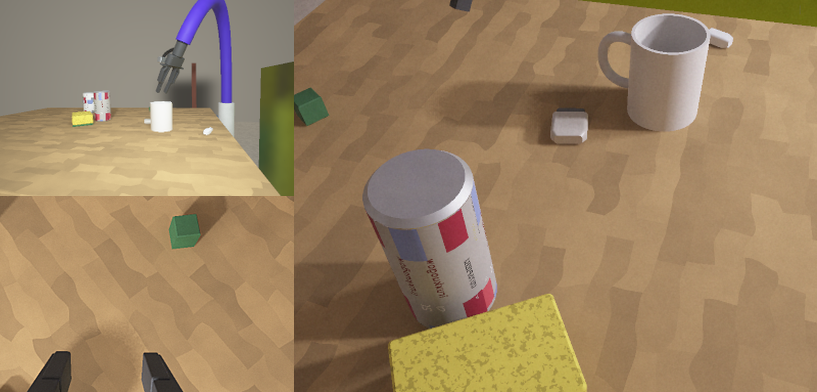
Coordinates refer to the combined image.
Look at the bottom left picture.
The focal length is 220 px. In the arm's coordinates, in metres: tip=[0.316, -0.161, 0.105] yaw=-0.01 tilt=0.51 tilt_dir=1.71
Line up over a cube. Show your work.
Cube: pixel (184, 231)
Going straight down, the gripper lands at: (115, 367)
Error right in the image ~ 0.070 m
Error up in the image ~ 0.138 m
Image right, in the arm's axes = (cos(yaw), sin(yaw)) = (cos(-0.01), sin(-0.01)) = (1.000, -0.010)
Image up, in the arm's axes = (-sin(yaw), cos(yaw)) = (0.010, 1.000)
Move = error right * image right + error up * image up = 0.070 * (1.000, -0.010) + 0.138 * (0.010, 1.000) = (0.071, 0.137) m
Target = tip + move = (0.316, -0.161) + (0.071, 0.137) = (0.387, -0.024) m
Length of the move = sqrt(0.071**2 + 0.137**2) = 0.154 m
Lined up already (within 0.02 m)? 0.154 >= 0.02, so no
